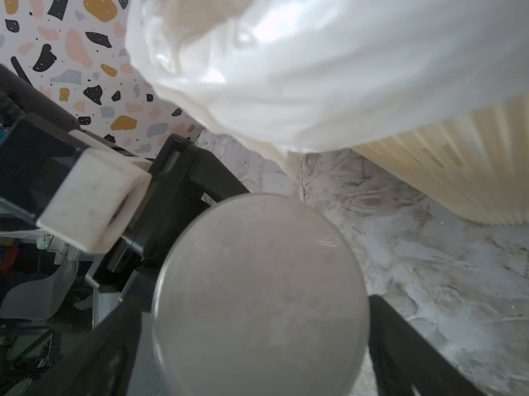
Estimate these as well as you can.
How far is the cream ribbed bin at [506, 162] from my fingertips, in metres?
0.106 metres
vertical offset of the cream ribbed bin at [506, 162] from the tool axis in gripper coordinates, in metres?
0.043 metres up
